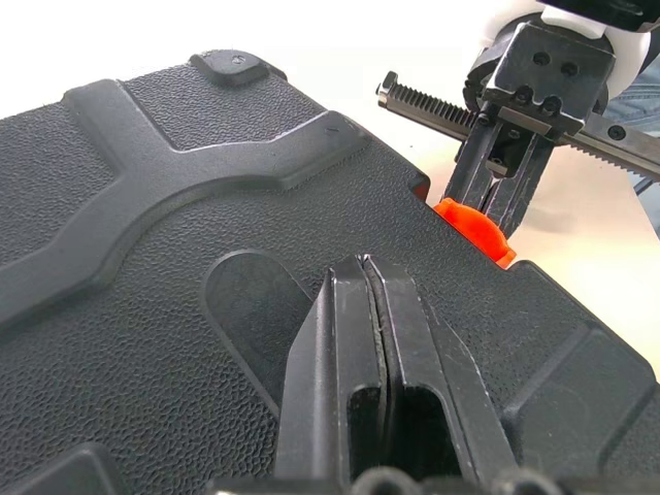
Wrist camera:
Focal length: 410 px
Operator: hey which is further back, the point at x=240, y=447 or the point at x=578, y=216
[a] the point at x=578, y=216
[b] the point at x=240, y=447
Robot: a
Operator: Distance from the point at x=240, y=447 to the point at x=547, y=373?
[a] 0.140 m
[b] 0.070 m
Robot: b
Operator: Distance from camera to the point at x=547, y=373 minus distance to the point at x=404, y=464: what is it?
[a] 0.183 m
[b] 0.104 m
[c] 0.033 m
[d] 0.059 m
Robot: c
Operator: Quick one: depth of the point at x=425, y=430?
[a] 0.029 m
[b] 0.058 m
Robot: b
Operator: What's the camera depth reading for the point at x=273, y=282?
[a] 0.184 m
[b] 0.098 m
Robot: b
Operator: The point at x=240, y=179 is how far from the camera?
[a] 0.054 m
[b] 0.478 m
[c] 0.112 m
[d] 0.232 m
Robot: c
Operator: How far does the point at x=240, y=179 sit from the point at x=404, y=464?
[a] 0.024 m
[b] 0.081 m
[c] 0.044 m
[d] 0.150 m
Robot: b
